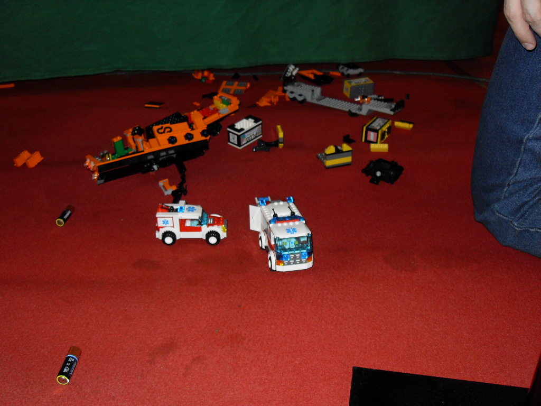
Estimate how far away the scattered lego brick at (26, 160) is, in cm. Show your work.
Edge pixels: (14, 158), (42, 160)
Real span: about 5.2 cm
Span in the image = sqrt((42 - 14)^2 + (160 - 158)^2) = 28 px
Focal length: about 580 px
Depth = focal length * real span / span in the image = 580 * 5.2 / 28 = 107.7 cm
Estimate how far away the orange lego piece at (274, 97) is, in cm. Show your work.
Edge pixels: (255, 104), (286, 94)
Real span: about 7.5 cm
Span in the image = sqrt((286 - 255)^2 + (104 - 94)^2) = 33 px
Depth = focal length * real span / span in the image = 580 * 7.5 / 33 = 131.8 cm
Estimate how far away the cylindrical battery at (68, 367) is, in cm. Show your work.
Edge pixels: (77, 346), (60, 384)
Real span: about 4.6 cm
Span in the image = sqrt((77 - 60)^2 + (384 - 346)^2) = 42 px
Depth = focal length * real span / span in the image = 580 * 4.6 / 42 = 63.5 cm
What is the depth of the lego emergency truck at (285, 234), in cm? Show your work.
Edge pixels: (264, 196), (300, 270)
Real span: about 11.5 cm
Span in the image = sqrt((300 - 264)^2 + (270 - 196)^2) = 82 px
Depth = focal length * real span / span in the image = 580 * 11.5 / 82 = 81.3 cm
